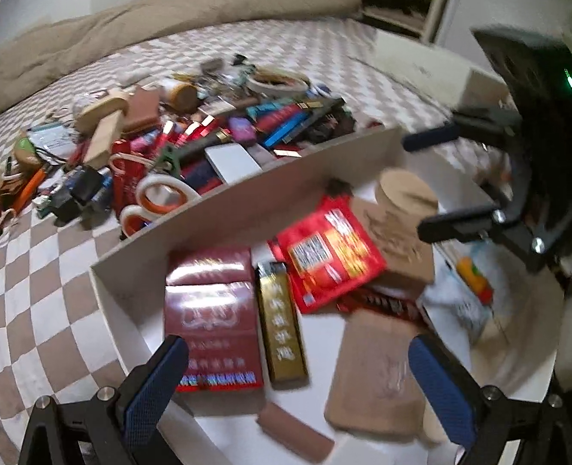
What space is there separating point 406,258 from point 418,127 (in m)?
0.289

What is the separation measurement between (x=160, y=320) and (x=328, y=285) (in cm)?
11.5

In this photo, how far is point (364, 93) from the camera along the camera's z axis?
0.437 meters

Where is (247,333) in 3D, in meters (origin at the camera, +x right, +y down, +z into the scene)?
(-0.022, 0.055, 0.136)

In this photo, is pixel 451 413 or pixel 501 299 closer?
pixel 451 413

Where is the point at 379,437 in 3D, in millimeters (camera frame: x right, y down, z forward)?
(59, 128, 122)

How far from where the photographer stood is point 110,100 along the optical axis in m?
0.270

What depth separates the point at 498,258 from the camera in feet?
0.702

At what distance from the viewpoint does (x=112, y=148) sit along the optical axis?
0.212 metres

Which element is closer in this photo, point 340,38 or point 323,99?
point 323,99

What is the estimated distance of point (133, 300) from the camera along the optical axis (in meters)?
0.157

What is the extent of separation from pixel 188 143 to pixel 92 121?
0.189 metres

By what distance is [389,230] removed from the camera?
197mm

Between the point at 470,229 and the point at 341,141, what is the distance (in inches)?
5.44

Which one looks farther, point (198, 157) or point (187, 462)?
point (198, 157)

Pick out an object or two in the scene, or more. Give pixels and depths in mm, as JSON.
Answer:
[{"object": "gold lighter", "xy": [281, 328], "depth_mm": 152}, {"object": "white box", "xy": [230, 195], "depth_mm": 175}, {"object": "red sachet", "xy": [328, 251], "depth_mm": 179}, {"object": "red cigarette carton", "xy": [213, 311], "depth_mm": 141}]

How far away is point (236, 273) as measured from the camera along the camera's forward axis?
0.158 meters

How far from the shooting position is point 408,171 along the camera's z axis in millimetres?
281
